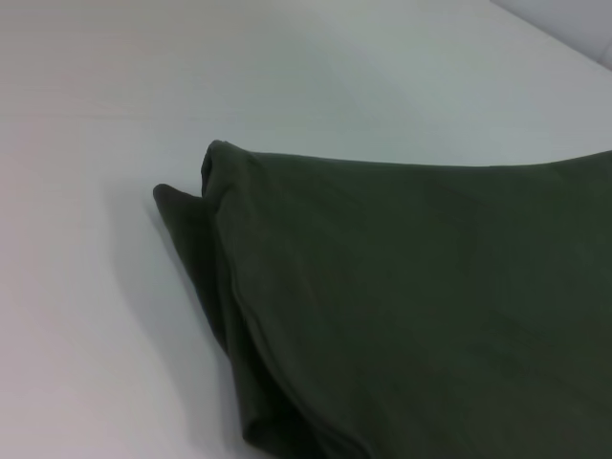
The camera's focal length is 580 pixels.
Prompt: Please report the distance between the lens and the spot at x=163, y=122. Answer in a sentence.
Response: The distance from the camera to the spot at x=163, y=122 is 38.1 centimeters.

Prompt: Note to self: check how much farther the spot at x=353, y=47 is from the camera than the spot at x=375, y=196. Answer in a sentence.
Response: From the viewpoint, the spot at x=353, y=47 is farther than the spot at x=375, y=196 by approximately 25.6 centimeters.

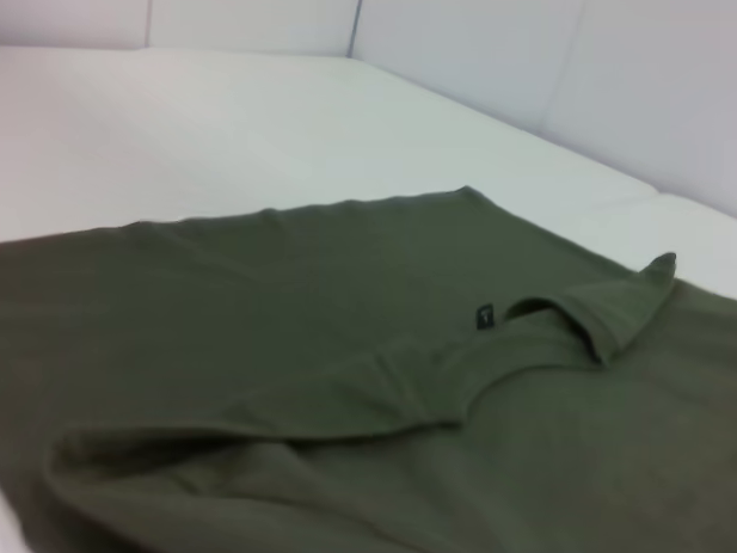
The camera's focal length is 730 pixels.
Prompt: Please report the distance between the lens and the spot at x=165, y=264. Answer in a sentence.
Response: The distance from the camera to the spot at x=165, y=264 is 46.6 centimeters.

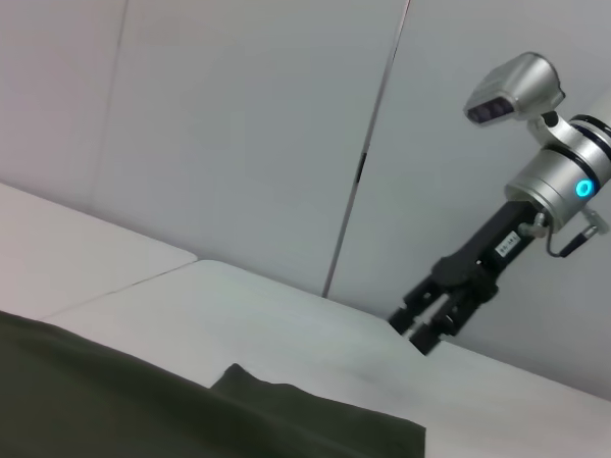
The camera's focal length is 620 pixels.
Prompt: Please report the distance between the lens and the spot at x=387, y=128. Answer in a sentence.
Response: The distance from the camera to the spot at x=387, y=128 is 77.4 centimeters.

